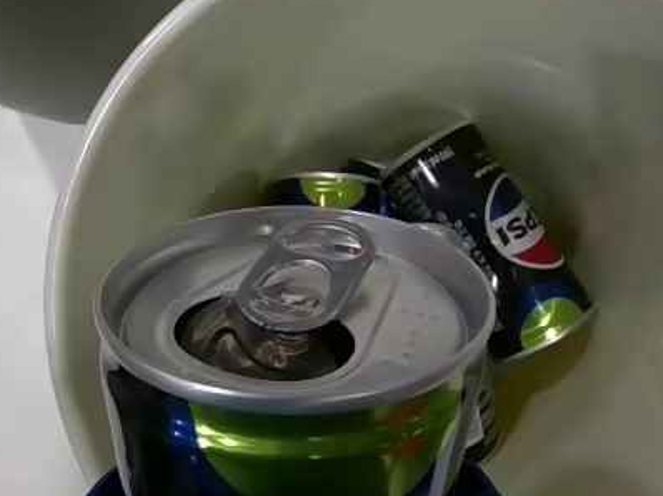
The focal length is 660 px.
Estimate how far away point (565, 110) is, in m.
0.248
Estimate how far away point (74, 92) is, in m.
0.360
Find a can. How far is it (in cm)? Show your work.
Location: (535, 292)
Edges: (419, 145), (553, 342)
Size in the image = √((553 - 419)² + (342 - 145)²) = 238 px
Physical size ≈ 10.3 cm
Depth = focal length · physical size / size in the image = 660 · 10.3 / 238 = 28.6 cm
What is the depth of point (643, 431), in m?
0.230
